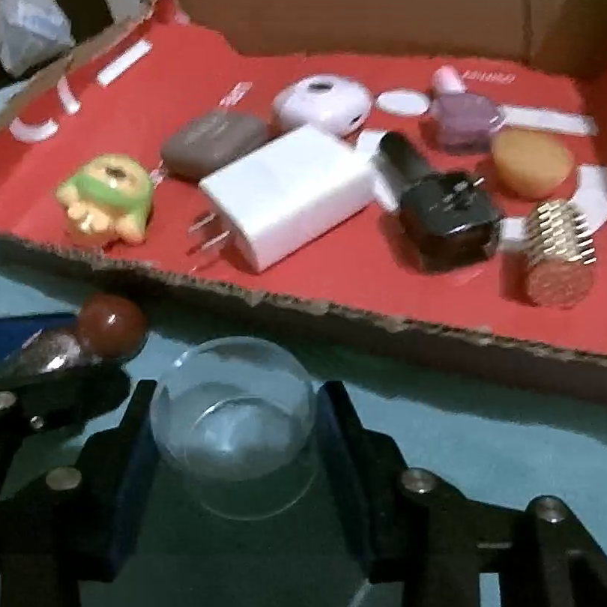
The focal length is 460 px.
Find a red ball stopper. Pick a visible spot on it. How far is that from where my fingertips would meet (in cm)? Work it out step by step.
Where the fingertips would meet: at (242, 403), depth ≈ 12.9 cm
Red ball stopper: at (110, 327), depth ≈ 15.7 cm
Ahead = object depth − fingertip depth = 15.7 − 12.9 = 2.8 cm
Right of the fingertips ≈ -4.6 cm
Down from the fingertips ≈ -1.9 cm
Distance = √(ahead² + right² + down²) = √(2.8² + (-4.6)² + (-1.9)²) = 5.7 cm
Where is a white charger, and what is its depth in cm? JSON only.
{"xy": [276, 198], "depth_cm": 16.9}
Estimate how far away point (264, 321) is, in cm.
14.6
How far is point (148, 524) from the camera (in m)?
0.123
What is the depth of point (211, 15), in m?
0.338
